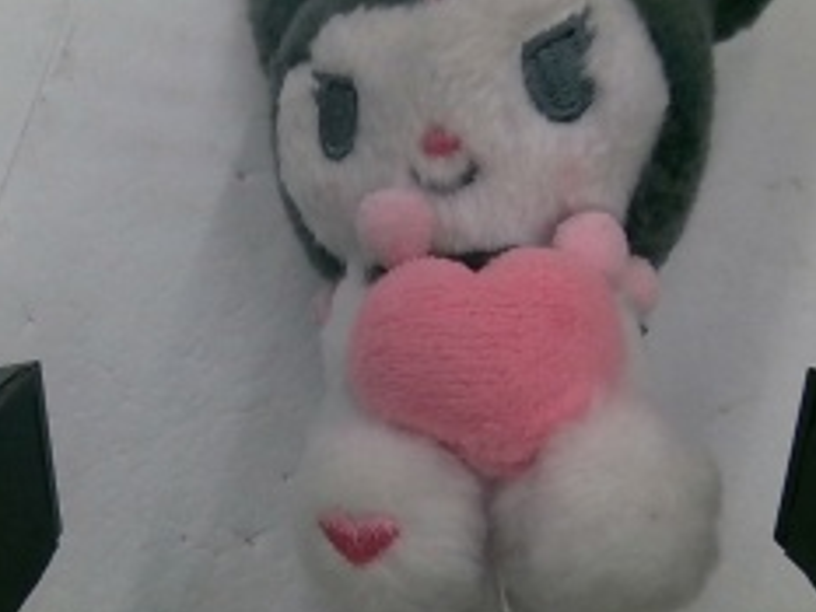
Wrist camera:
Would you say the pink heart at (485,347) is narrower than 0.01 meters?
no
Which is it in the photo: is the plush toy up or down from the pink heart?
up
